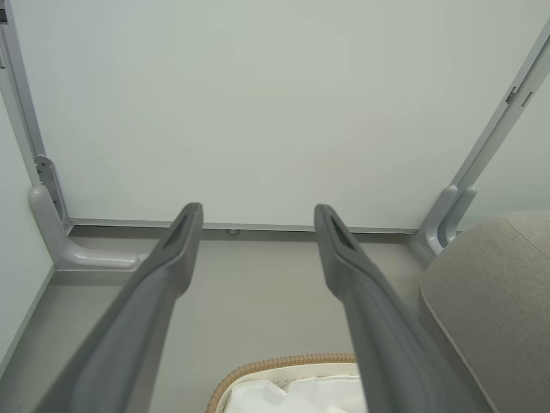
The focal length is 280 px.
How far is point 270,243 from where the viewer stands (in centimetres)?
80.0

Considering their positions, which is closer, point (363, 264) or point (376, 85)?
point (363, 264)

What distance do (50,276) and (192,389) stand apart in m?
0.34

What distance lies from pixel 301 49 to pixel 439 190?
0.55 m

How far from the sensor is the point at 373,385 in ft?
0.21

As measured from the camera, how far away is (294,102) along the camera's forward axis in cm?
54.9

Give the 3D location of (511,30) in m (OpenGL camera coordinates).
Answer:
(0.470, 0.349, -0.551)

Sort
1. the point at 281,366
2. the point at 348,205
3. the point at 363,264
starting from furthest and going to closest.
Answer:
1. the point at 348,205
2. the point at 281,366
3. the point at 363,264

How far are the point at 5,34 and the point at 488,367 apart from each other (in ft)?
3.04

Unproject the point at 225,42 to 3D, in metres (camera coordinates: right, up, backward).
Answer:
(-0.083, 0.280, -0.455)

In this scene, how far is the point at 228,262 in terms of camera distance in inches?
28.06

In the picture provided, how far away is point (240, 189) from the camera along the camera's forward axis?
64.9 cm

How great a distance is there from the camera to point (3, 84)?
1.061 feet

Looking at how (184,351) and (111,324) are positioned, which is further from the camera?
(184,351)

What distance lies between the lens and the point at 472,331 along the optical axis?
492mm

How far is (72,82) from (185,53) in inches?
8.07

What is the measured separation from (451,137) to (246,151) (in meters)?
0.49

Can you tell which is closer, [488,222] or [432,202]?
[488,222]

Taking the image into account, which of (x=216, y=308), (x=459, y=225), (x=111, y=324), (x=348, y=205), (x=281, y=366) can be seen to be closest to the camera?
(x=111, y=324)

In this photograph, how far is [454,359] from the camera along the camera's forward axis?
20.00 inches

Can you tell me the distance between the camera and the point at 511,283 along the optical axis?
0.45 meters

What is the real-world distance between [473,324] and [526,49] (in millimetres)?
570

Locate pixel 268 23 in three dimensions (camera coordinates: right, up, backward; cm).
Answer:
(-1.0, 30.7, -45.3)
